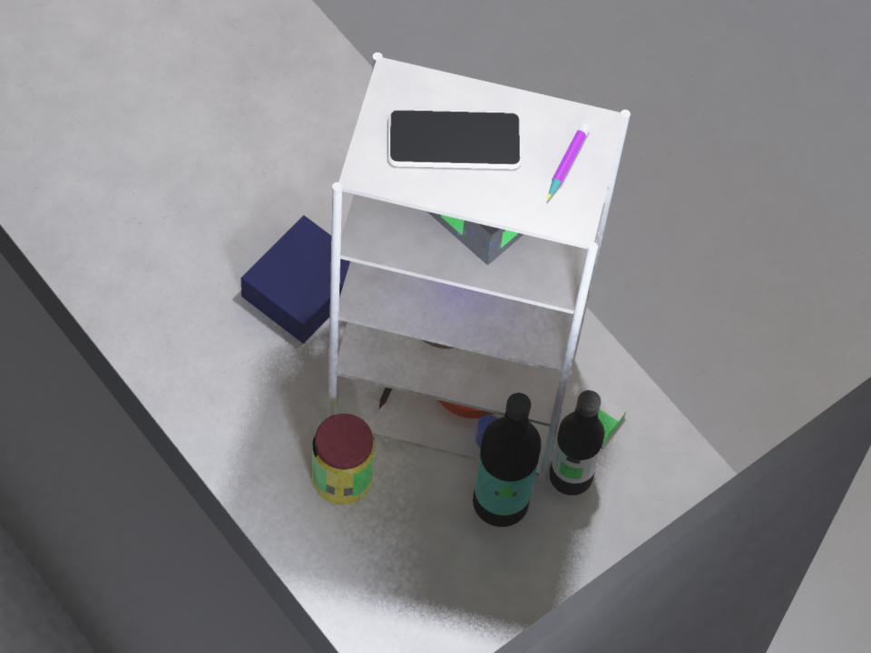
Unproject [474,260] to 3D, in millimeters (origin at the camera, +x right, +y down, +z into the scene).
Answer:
(47, -78, 2814)

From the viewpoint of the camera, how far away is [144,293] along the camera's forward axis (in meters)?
3.31

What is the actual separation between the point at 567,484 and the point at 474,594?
0.20 metres

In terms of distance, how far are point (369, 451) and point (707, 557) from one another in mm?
527

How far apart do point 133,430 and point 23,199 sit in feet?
2.59

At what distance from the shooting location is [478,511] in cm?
316.8

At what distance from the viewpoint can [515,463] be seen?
118.15 inches

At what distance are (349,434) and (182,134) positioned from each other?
60.1 cm

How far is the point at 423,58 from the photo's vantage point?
176.41 inches

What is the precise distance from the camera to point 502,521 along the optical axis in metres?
3.16

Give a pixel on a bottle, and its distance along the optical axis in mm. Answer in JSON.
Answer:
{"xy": [507, 465], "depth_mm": 3003}

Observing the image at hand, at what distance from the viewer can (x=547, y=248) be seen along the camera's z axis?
9.273 feet

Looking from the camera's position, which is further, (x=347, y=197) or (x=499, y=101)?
(x=347, y=197)

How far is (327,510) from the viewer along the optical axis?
317.1cm

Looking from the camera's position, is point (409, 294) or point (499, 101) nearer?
point (499, 101)

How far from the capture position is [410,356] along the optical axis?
3.10 m

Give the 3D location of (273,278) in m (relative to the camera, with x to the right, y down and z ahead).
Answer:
(-0.223, -0.066, 3.265)

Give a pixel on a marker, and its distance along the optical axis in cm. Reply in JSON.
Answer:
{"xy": [568, 158], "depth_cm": 268.9}

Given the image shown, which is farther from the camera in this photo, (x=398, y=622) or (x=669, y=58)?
(x=669, y=58)
